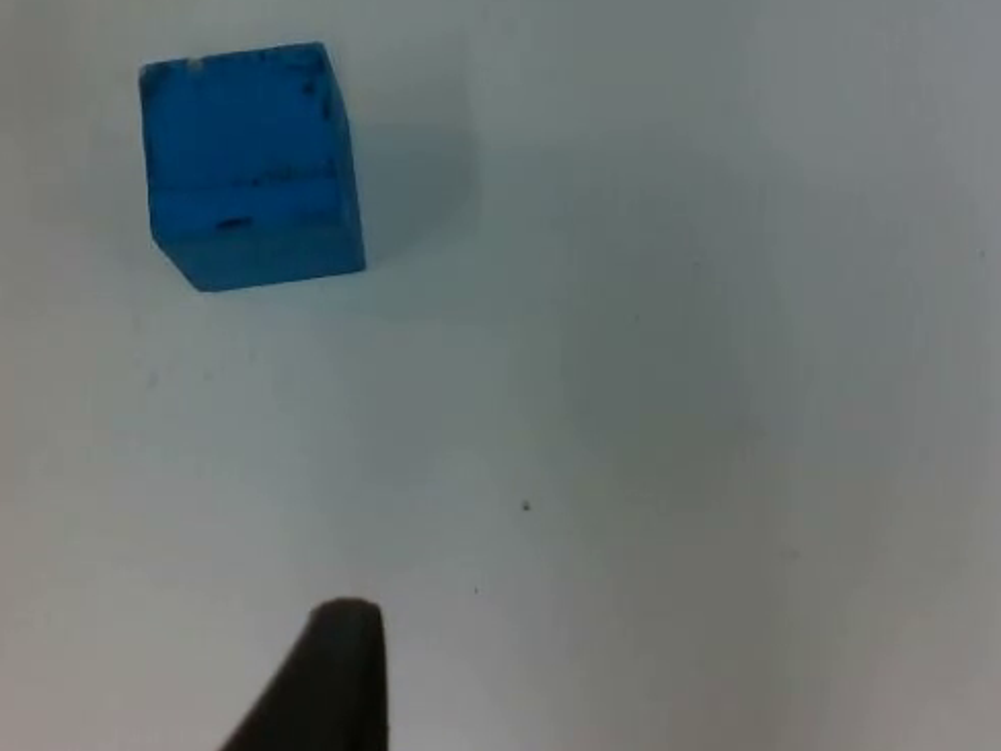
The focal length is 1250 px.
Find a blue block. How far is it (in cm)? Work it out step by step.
Location: (247, 130)
Edge pixels: (234, 55), (263, 283)
Apparent size = √((263 - 234)² + (283 - 55)²) = 230 px
Physical size ≈ 6.4 cm
Distance from the camera = focal length · physical size / apparent size = 1250 · 6.4 / 230 = 34.8 cm
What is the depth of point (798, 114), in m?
0.373
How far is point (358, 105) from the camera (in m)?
0.379
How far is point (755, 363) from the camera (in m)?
0.355
